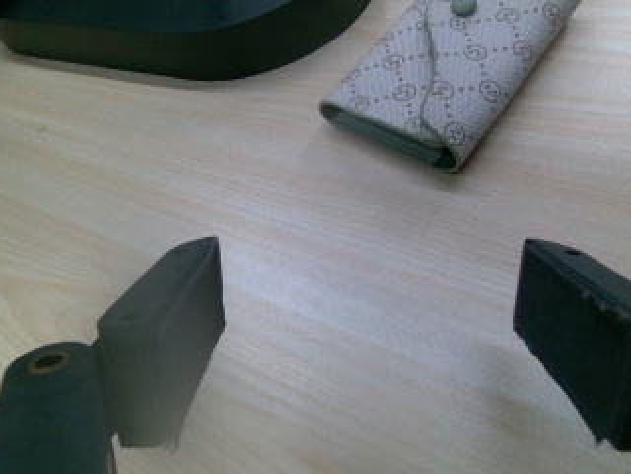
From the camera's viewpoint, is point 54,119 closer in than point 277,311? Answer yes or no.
no

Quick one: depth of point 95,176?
about 21.3cm

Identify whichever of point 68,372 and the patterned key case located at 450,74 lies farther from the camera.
the patterned key case located at 450,74

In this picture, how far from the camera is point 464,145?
about 14.8cm

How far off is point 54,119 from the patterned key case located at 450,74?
about 21.8cm

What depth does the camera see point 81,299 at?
about 17.7cm

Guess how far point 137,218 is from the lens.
about 19.2cm

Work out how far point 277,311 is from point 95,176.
about 12.4cm

